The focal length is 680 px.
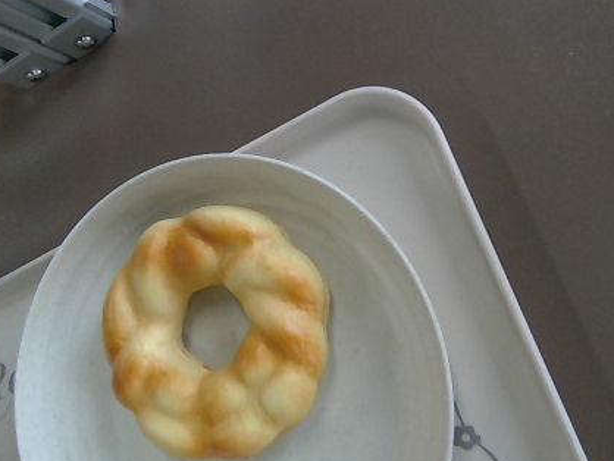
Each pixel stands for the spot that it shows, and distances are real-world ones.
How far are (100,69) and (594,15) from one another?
0.235m

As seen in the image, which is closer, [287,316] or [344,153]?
[287,316]

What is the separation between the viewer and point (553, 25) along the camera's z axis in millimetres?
255

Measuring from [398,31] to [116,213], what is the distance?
0.467 feet

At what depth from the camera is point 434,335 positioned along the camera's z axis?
0.830 feet

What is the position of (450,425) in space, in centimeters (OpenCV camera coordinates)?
(5.2, 7.0, 24.4)

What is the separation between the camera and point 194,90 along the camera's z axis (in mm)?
324

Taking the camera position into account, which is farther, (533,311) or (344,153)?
(344,153)

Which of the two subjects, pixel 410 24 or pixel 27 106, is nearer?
pixel 410 24

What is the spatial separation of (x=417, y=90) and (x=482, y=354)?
109mm

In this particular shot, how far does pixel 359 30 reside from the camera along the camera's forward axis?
0.952 feet

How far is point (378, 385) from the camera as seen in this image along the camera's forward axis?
0.268 meters

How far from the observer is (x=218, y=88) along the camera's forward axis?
0.318m

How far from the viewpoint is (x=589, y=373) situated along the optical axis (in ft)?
0.780

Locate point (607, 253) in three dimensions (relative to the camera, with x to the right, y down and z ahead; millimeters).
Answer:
(109, 8, 239)

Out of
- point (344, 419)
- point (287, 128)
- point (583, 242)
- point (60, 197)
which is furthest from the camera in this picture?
point (60, 197)

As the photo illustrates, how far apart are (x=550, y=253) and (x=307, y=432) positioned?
0.396 feet

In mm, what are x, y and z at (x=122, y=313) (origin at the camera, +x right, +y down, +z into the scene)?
(-74, 33, 281)

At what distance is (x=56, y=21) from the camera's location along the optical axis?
33.0 cm

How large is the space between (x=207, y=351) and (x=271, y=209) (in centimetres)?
6.8

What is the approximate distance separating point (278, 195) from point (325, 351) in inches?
2.59

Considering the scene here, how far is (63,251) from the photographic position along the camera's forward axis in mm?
300

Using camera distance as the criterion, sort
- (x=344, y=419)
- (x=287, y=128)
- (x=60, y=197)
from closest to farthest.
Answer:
(x=344, y=419)
(x=287, y=128)
(x=60, y=197)
